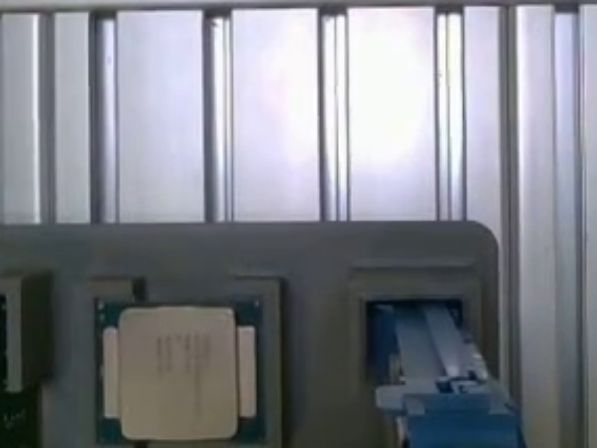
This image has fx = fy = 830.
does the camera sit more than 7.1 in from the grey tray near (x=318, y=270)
yes
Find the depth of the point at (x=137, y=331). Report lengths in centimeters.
26.8 cm
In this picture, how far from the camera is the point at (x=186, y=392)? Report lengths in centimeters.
26.8 cm
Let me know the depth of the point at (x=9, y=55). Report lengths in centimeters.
29.2 cm
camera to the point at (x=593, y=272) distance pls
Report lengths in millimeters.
271 mm
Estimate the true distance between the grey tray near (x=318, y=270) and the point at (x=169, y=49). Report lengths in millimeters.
91 mm
